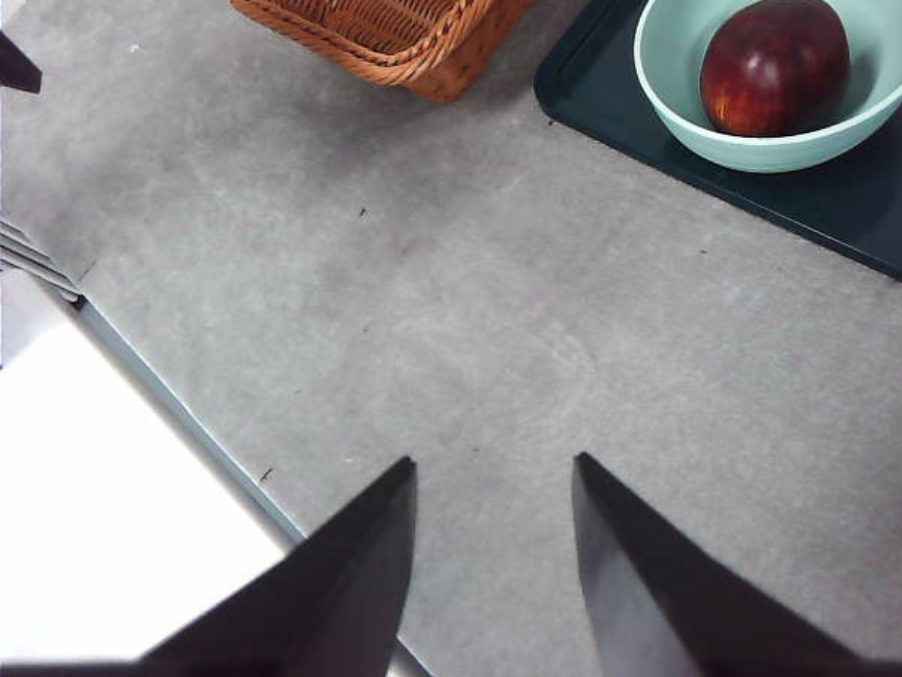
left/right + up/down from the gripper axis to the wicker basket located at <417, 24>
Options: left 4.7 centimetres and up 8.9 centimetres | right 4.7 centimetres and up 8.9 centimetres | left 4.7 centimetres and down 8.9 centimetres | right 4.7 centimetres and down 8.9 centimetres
left 4.7 centimetres and up 8.9 centimetres

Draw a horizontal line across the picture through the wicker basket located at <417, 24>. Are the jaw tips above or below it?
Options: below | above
below

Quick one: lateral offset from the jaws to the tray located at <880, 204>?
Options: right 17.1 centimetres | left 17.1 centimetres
right 17.1 centimetres

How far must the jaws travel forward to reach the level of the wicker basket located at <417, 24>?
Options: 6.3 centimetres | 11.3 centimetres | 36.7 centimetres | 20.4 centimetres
36.7 centimetres

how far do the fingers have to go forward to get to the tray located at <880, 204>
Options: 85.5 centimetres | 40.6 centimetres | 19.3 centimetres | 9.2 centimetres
19.3 centimetres

